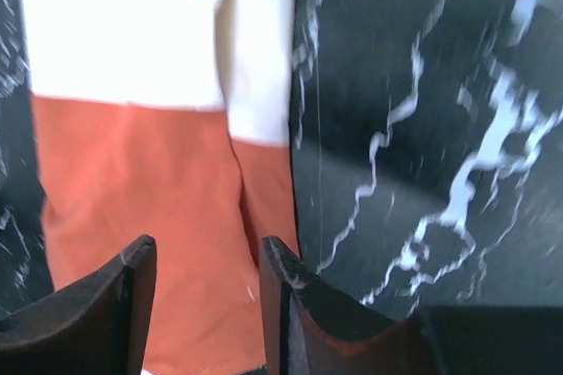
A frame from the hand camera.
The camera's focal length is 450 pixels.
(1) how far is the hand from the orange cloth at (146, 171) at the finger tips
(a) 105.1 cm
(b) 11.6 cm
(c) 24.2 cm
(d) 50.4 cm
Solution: (b) 11.6 cm
